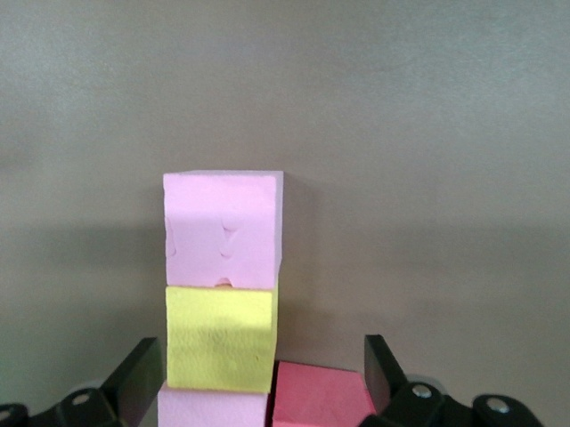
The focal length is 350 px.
To nest the yellow cube at <223, 329> onto the pink block at <315, 396>, which horizontal direction must the yellow cube at <223, 329> move as the camera sees it: left or right?
Right.
If the pink block at <315, 396> had been mistakenly moved to exactly where the yellow cube at <223, 329> is, which way would it need to go back in the image, right or left?
Right.
